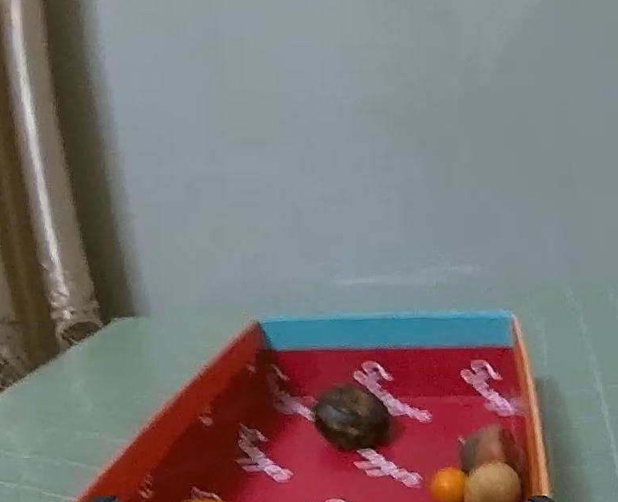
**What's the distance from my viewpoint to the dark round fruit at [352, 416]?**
0.314 m

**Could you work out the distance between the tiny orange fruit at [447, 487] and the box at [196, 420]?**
0.131 m

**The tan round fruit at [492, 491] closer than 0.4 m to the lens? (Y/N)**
Y

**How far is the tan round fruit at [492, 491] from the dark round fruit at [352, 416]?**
0.101 m

